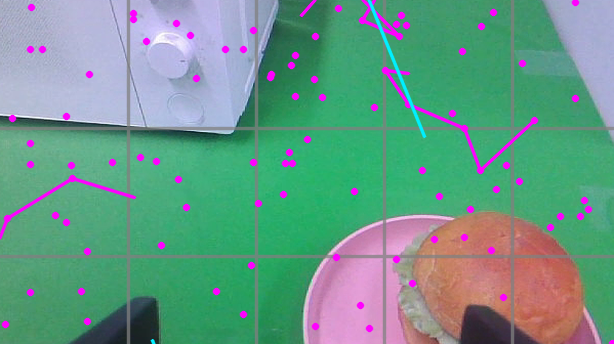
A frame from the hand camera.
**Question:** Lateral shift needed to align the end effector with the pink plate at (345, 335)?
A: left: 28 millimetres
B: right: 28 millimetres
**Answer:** B

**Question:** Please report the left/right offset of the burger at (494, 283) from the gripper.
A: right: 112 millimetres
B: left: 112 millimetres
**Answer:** A

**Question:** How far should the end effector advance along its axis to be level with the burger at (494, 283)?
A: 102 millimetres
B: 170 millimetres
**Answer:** B

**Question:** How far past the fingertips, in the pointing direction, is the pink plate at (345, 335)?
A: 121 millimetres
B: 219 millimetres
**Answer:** B

